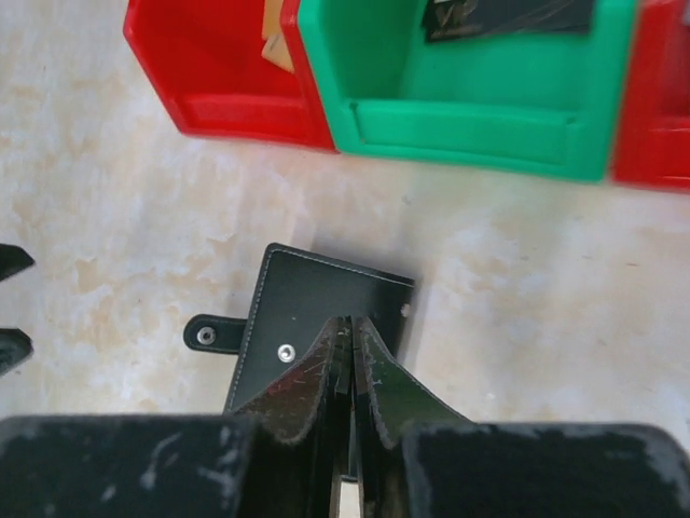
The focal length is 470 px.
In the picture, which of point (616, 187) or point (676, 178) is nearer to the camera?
point (676, 178)

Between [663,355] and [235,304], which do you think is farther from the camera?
[235,304]

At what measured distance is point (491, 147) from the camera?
0.19m

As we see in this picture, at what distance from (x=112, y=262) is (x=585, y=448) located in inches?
15.33

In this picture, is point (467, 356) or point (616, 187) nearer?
point (616, 187)

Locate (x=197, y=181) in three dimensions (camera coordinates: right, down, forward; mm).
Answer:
(-101, -53, 326)

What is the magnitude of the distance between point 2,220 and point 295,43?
1.351 feet

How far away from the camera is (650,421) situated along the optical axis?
181mm

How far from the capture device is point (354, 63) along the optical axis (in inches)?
8.15

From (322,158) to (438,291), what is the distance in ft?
0.34

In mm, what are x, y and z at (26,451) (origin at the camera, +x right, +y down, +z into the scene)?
(-22, 14, 33)

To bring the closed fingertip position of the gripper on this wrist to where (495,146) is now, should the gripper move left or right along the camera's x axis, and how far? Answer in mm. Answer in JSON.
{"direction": "right", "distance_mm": 59}

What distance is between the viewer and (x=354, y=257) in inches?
10.17

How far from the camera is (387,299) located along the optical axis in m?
0.23

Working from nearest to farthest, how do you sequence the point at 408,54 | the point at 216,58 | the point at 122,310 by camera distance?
the point at 408,54 → the point at 216,58 → the point at 122,310

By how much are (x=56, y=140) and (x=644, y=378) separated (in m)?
0.48

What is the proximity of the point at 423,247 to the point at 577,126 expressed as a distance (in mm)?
97

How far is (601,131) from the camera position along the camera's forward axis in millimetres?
157

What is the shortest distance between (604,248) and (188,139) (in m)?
0.28

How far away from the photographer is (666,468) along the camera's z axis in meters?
0.03

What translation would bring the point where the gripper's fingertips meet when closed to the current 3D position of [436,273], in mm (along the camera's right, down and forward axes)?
(44, -14, 84)

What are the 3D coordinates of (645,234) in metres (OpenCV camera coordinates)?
(0.125, -0.010, 0.188)

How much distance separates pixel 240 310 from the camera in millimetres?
296

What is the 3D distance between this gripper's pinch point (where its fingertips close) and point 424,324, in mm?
94

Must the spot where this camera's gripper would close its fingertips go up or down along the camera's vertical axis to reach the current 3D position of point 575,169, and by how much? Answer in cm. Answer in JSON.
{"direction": "up", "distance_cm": 5.5}

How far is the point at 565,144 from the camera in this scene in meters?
0.17

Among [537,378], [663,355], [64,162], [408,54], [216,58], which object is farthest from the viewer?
[64,162]
